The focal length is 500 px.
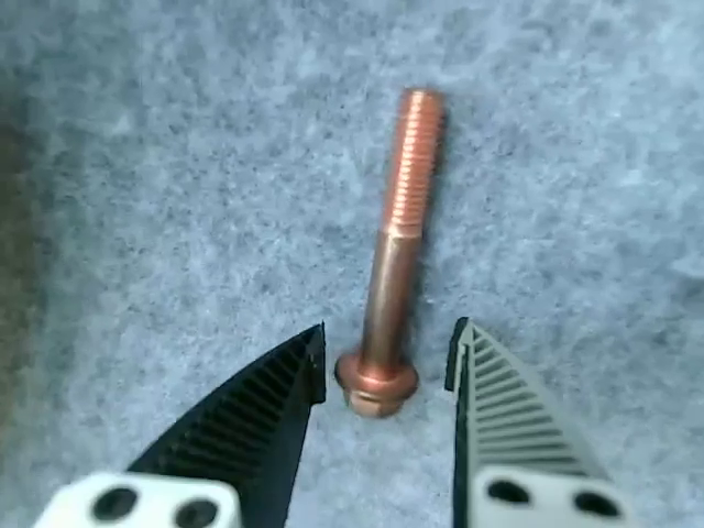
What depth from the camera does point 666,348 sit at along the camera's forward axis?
0.123 m

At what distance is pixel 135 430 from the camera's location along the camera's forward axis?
137mm

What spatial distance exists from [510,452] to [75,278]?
0.337ft

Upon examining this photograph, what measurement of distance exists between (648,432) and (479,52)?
4.30 inches

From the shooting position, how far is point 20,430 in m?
0.138

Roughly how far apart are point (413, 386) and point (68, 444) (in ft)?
0.322

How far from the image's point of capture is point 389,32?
9.6 centimetres

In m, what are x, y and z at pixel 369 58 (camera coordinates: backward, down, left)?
(-0.098, -0.040, -0.003)

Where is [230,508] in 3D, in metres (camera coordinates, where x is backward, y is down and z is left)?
(-0.070, 0.034, 0.017)

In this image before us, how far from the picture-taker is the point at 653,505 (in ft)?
0.474

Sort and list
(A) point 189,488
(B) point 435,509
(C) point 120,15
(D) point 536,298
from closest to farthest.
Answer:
(A) point 189,488 < (C) point 120,15 < (D) point 536,298 < (B) point 435,509

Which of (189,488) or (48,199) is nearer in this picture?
(189,488)

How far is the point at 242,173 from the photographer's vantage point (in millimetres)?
108

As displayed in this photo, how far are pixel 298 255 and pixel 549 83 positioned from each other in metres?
0.064

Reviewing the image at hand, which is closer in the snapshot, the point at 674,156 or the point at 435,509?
the point at 674,156

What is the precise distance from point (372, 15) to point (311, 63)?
14mm

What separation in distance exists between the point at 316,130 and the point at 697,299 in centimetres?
9.8

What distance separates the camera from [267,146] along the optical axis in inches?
4.15

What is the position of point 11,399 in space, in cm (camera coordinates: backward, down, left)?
(-13.4, 3.7, 9.2)

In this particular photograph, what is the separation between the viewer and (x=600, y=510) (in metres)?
0.071

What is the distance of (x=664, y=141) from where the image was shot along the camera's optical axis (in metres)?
0.103

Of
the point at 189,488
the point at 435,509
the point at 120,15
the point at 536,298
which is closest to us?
the point at 189,488

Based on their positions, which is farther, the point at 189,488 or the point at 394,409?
the point at 394,409
